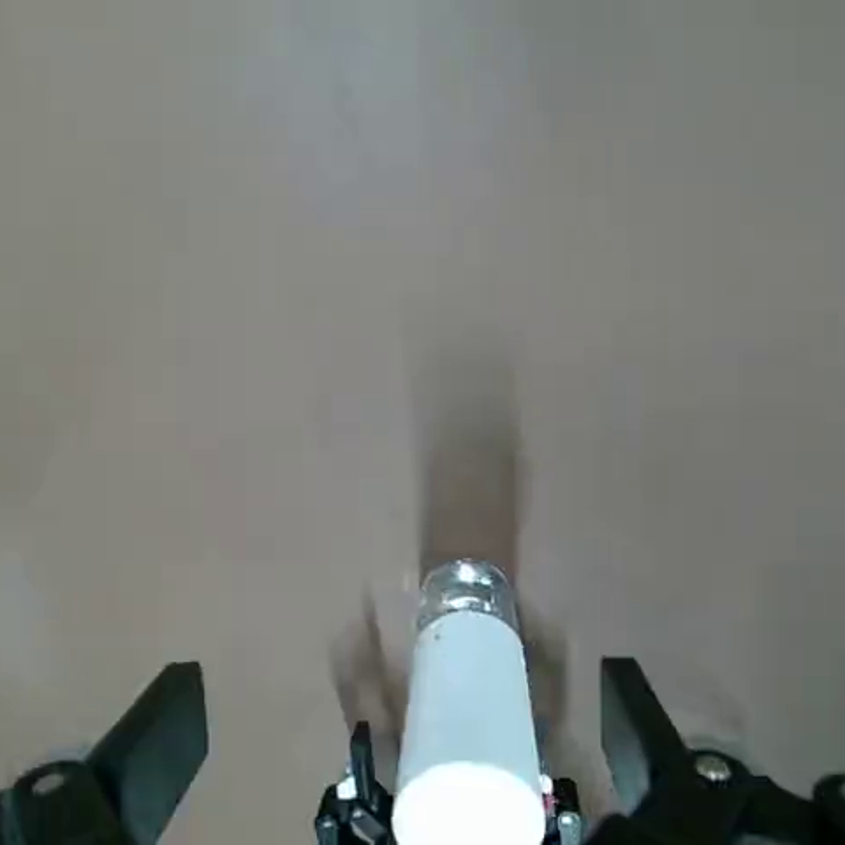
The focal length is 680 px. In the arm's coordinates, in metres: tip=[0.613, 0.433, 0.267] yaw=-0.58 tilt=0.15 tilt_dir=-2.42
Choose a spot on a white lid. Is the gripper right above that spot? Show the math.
White lid: at (462, 801)
Going straight down, the gripper lands at: (449, 409)
Error right in the image ≈ 0.011 m
Error up in the image ≈ -0.100 m
Image right, in the arm's axes = (cos(yaw), sin(yaw)) = (cos(-0.58), sin(-0.58)) = (0.836, -0.548)
Image up, in the arm's axes = (-sin(yaw), cos(yaw)) = (0.548, 0.836)
Move = error right · image right + error up · image up = 0.011 · (0.836, -0.548) + (-0.100) · (0.548, 0.836) = (-0.046, -0.090) m
New position = tip + move = (0.613, 0.433) + (-0.046, -0.090) = (0.567, 0.343) m
Distance to move = √((-0.046)² + (-0.090)²) = 0.101 m
Lined up (within 0.02 m)? 0.101 ≥ 0.02, so no
